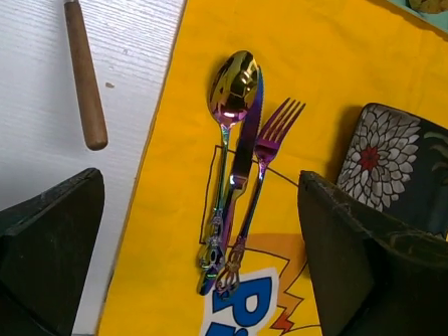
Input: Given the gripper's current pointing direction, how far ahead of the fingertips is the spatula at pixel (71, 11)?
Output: About 0.143 meters.
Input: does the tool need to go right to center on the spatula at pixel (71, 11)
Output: No.
